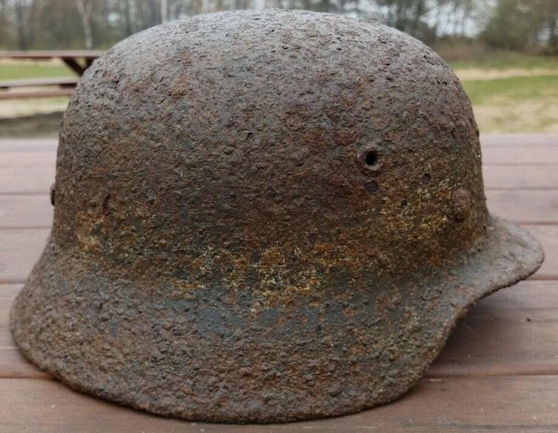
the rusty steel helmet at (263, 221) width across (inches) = 9
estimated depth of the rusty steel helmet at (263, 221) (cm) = 49
